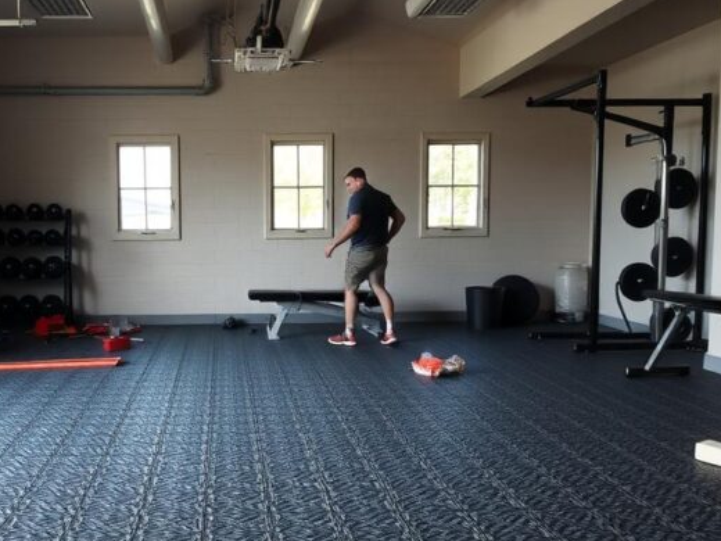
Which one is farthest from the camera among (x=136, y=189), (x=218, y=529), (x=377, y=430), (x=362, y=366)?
(x=136, y=189)

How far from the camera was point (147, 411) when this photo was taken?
4.75 m

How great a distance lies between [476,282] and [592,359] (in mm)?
2901

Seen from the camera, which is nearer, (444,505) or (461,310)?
(444,505)

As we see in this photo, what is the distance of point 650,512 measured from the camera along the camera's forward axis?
328 cm

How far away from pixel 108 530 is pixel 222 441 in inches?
51.4

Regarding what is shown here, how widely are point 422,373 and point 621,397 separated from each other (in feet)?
4.67

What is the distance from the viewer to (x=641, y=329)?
879 centimetres

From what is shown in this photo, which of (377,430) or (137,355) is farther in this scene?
(137,355)

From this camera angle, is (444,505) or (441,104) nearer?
(444,505)

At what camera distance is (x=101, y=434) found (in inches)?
163

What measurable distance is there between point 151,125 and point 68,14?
219 centimetres

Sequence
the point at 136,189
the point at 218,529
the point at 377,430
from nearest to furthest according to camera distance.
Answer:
the point at 218,529, the point at 377,430, the point at 136,189

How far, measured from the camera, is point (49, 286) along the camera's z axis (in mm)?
8821

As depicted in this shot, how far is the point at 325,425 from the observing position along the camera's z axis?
454 centimetres

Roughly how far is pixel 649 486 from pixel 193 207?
661cm

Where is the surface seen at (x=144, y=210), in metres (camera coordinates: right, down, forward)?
(-2.55, -0.72, 9.06)

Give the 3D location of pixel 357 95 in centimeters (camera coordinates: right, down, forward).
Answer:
(-7, -206, 950)

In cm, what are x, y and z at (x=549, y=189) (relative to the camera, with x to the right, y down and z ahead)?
(223, -96, 1003)

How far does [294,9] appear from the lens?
895cm

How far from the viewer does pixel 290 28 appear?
893 cm

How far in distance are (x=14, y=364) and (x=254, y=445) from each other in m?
3.18

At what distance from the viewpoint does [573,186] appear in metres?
10.1
